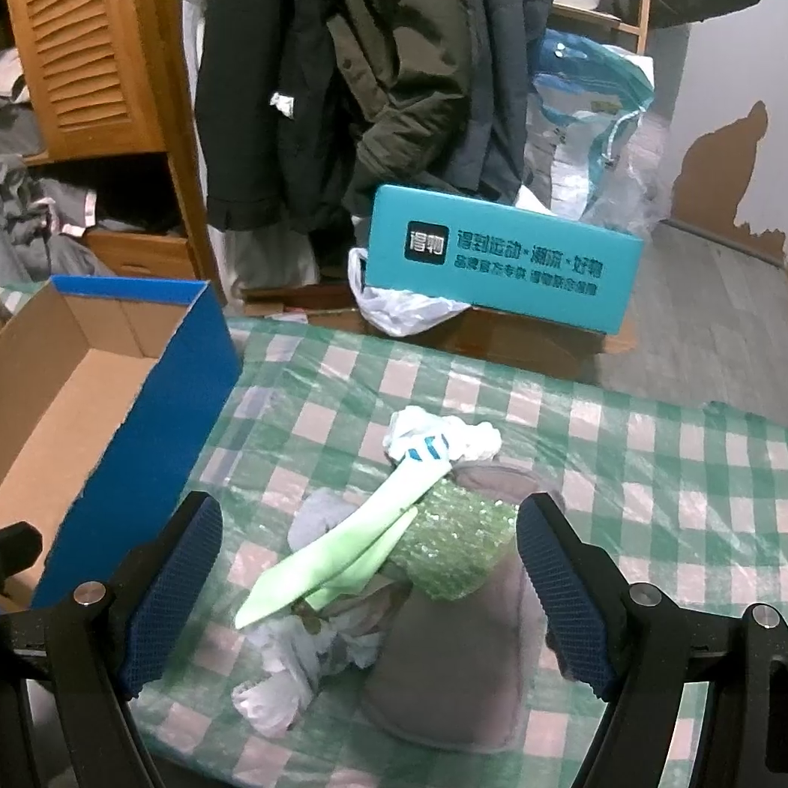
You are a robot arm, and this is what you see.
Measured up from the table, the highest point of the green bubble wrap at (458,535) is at 6.3 cm.
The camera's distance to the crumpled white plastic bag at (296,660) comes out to 24.6 cm.
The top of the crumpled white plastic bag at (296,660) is 4.8 cm above the table.
